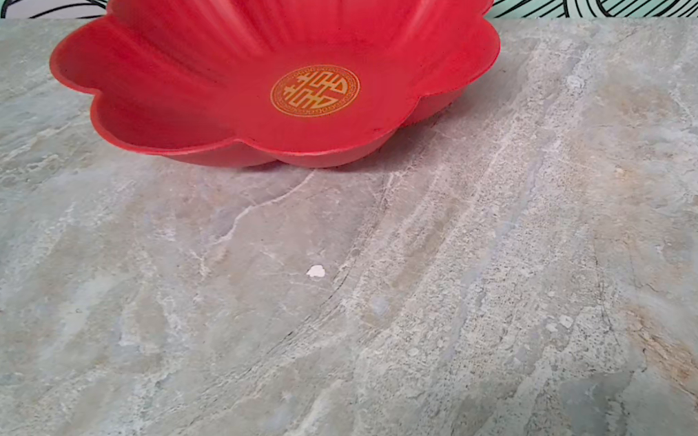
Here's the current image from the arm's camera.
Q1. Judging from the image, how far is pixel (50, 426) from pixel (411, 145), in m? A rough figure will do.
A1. ~0.21 m

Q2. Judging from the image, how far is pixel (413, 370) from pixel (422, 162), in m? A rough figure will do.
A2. ~0.13 m

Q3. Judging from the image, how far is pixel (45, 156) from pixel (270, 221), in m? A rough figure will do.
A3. ~0.16 m

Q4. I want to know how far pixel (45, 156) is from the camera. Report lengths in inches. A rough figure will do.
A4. ~14 in

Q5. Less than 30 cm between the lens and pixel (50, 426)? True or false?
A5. True

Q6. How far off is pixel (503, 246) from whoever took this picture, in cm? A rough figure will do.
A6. ~23 cm

